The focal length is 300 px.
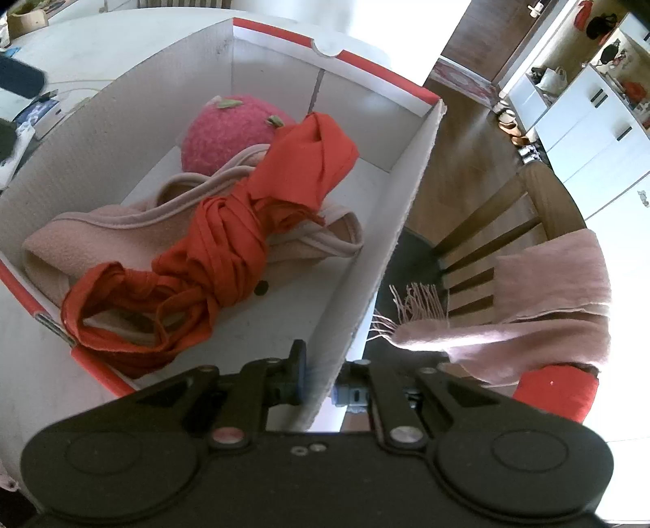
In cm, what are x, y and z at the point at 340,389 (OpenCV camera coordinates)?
(0.6, 3.8, 10.0)

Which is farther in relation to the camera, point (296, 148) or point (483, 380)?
point (483, 380)

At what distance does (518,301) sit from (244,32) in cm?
51.1

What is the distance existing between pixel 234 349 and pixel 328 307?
7.3 cm

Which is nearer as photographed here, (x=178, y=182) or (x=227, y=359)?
(x=178, y=182)

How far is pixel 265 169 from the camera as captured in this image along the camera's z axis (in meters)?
0.133

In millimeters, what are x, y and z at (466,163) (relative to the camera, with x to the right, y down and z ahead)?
(838, -669, 1534)

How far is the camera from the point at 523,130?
1.838 meters

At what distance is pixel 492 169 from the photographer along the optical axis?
5.240 feet

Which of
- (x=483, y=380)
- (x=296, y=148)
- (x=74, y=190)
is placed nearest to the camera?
(x=296, y=148)

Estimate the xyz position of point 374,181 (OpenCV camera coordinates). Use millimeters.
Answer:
(52, -96, 286)

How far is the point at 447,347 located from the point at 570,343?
21.8cm

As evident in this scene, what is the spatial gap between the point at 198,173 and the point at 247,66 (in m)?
0.153

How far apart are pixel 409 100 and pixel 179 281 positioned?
0.223 meters

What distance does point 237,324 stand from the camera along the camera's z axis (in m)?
0.208

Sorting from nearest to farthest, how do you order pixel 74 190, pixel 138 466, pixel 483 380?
pixel 138 466 < pixel 74 190 < pixel 483 380

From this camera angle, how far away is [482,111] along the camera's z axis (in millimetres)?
1894

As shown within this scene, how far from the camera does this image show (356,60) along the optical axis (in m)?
0.208

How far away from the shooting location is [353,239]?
0.196 m

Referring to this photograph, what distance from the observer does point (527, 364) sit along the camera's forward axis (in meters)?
0.345

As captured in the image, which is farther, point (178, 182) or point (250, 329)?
point (250, 329)

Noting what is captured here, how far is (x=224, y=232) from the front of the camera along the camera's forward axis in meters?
0.135

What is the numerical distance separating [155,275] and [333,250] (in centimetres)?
10.5
